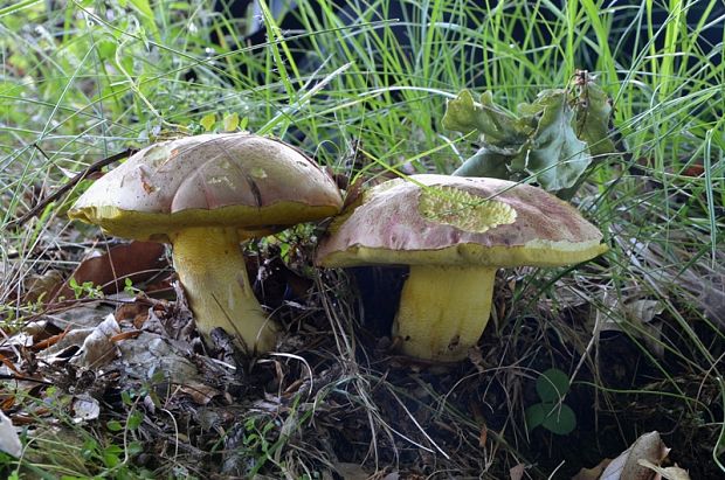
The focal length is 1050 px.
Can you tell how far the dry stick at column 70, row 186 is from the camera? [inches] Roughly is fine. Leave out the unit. 18
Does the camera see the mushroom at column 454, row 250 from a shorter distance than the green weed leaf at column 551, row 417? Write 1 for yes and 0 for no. 1
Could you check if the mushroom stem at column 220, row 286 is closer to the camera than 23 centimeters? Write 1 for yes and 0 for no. 0
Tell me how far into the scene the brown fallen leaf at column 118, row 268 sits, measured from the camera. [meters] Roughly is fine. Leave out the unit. 0.52
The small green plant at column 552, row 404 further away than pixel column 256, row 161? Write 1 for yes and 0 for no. 1
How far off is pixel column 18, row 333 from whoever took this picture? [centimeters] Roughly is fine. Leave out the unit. 46
